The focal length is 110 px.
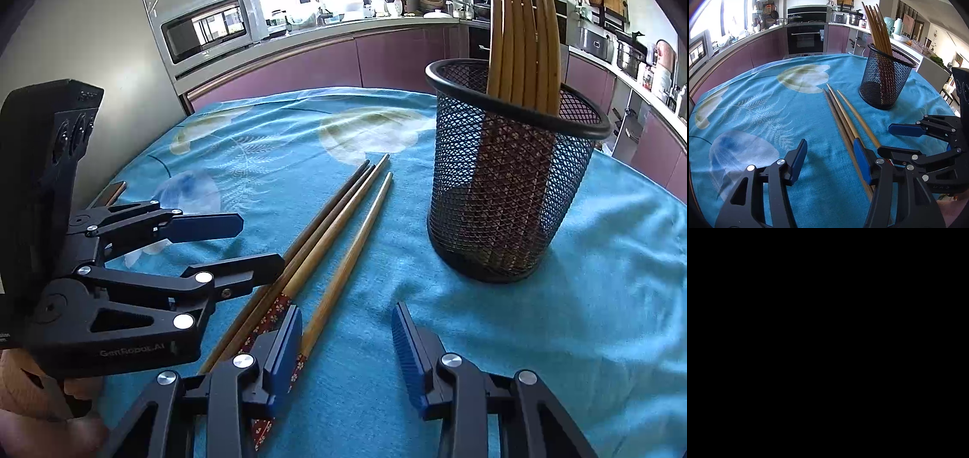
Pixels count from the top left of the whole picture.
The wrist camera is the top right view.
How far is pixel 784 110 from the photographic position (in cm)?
16.5

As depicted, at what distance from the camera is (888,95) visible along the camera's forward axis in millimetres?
162

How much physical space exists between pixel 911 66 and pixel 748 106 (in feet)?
0.92

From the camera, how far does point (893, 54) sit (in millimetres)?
164

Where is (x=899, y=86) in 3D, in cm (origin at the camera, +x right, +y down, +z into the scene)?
(11.3, -4.4, 14.7)

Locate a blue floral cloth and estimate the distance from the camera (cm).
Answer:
[759,108], 16.2 cm

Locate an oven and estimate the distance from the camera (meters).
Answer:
(805, 39), 1.804 meters

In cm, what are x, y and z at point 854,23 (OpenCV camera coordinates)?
(45.2, -163.6, 143.1)

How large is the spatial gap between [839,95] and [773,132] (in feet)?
0.42

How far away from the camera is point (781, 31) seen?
4.855ft

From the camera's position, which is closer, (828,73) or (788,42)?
(828,73)

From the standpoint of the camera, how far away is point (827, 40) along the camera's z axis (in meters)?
1.89

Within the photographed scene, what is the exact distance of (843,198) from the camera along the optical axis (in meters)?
0.09

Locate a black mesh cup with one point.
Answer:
(885,79)

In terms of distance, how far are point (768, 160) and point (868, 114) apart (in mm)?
166

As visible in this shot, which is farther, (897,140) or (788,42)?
(788,42)

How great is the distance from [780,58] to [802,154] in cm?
222.2

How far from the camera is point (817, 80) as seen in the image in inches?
8.88

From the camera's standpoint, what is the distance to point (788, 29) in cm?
154.3
